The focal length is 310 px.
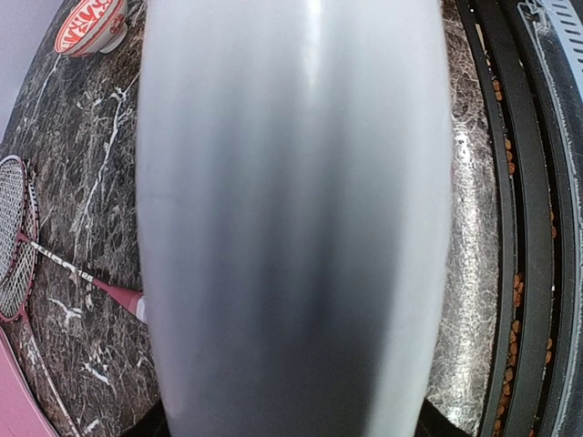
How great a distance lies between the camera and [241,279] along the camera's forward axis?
0.159 ft

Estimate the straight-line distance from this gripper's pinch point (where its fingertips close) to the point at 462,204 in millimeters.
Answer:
147

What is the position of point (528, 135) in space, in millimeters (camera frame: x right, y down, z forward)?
(167, -57, 162)

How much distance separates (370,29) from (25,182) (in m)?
0.45

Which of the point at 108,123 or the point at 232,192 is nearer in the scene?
the point at 232,192

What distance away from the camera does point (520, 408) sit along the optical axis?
0.13 meters

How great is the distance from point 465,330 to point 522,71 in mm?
191

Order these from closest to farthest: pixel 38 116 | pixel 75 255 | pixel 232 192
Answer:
pixel 232 192 < pixel 75 255 < pixel 38 116

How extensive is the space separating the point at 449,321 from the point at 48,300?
381mm

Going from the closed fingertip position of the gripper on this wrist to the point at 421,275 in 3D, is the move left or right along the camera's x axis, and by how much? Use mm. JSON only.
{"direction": "right", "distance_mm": 21}

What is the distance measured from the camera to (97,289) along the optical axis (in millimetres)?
250

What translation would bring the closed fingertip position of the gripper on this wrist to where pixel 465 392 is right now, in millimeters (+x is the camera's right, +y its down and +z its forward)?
(109, 52, 56)

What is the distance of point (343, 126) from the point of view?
0.144 feet

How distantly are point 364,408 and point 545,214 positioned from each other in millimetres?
187

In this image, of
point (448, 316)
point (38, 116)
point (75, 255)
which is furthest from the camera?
point (38, 116)

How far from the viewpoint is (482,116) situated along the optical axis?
0.570 feet

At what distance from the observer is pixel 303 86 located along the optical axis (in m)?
0.04

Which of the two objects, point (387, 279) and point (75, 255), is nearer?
point (387, 279)

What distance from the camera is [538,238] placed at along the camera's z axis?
151mm

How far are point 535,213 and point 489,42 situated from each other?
5.37 inches

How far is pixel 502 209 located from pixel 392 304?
0.17 m

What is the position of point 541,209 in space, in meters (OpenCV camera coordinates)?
(0.165, -0.006, 0.153)

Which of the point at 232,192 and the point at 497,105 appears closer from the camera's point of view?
the point at 232,192

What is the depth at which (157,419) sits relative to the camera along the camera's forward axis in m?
0.06

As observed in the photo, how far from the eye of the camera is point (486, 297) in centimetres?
15.6

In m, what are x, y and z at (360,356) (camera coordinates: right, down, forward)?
(0.013, 0.024, 0.049)

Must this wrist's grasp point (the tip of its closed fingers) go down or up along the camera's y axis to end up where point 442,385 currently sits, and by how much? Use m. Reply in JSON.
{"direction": "down", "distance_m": 0.047}
